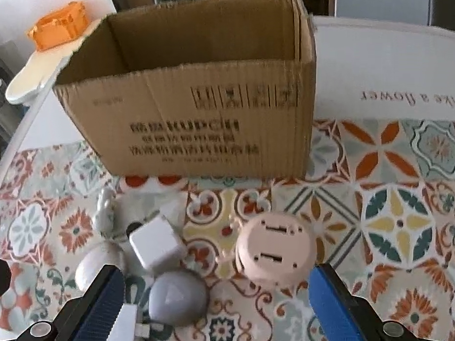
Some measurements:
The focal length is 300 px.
Query: With a horizontal ruler's zero at the left edge of the photo, which has the larger reading, the white charger cube at (159, 249) or the pink round gadget at (275, 245)?
Result: the pink round gadget
Query: If I add a logo on one half, which half keeps it off the white charger cube at (159, 249), left or right?
Result: right
